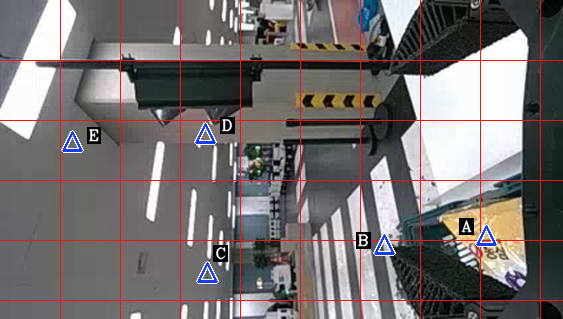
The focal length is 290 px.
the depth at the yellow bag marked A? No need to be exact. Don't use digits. One foot
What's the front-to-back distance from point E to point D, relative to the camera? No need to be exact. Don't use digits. Two feet
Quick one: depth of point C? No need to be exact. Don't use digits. Twenty-seven feet
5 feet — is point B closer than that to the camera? No
